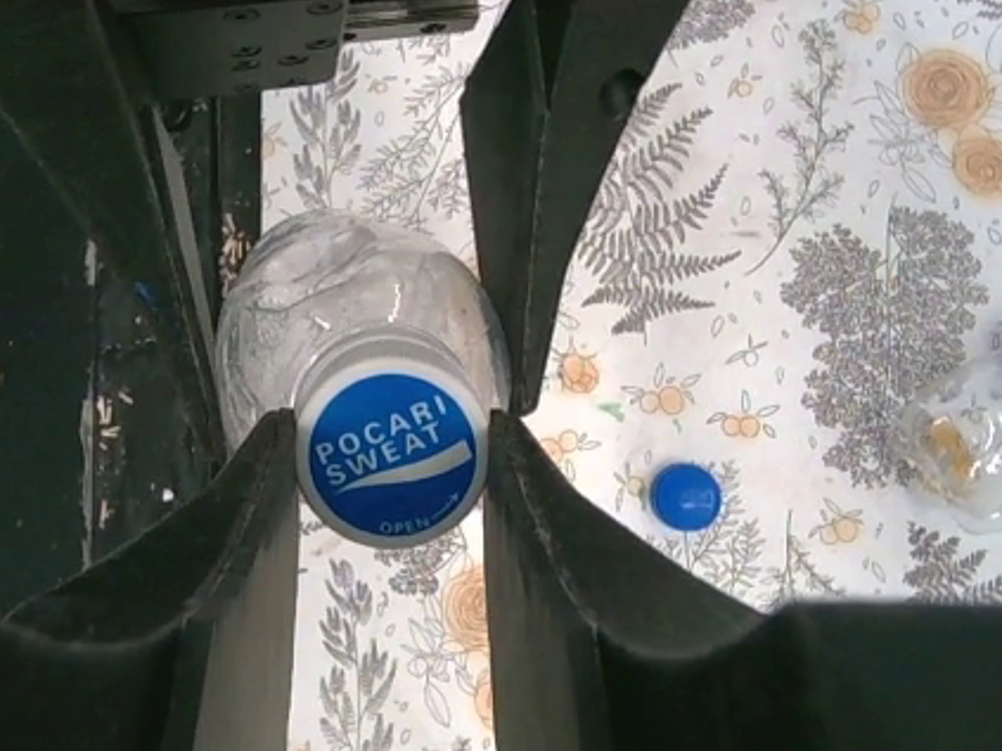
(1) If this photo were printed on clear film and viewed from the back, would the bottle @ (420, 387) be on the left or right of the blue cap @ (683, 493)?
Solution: Right.
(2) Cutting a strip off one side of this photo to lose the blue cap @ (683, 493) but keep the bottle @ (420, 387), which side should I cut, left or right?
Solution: Right.
